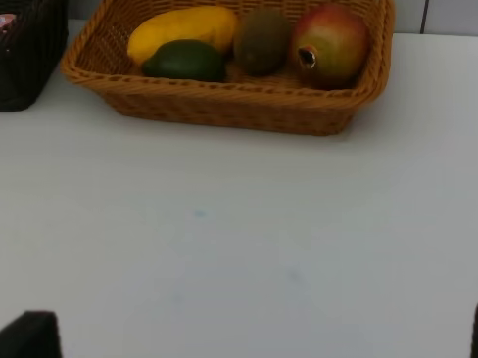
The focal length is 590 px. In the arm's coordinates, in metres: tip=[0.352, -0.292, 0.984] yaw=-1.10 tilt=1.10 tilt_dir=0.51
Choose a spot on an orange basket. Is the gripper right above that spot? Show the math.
Orange basket: at (229, 106)
Going straight down, the gripper lands: below the image
Error right in the image: about -0.039 m
Error up in the image: about 0.352 m
Image right, in the arm's axes = (cos(yaw), sin(yaw)) = (cos(-1.10), sin(-1.10)) = (0.454, -0.891)
Image up, in the arm's axes = (-sin(yaw), cos(yaw)) = (0.891, 0.454)
Move = error right * image right + error up * image up = -0.039 * (0.454, -0.891) + 0.352 * (0.891, 0.454) = (0.296, 0.195) m
Goal = tip + move = (0.352, -0.292) + (0.296, 0.195) = (0.648, -0.097) m
Distance to move = sqrt(0.296^2 + 0.195^2) = 0.354 m
Lined up (within 0.02 m)? 0.354 >= 0.02, so no
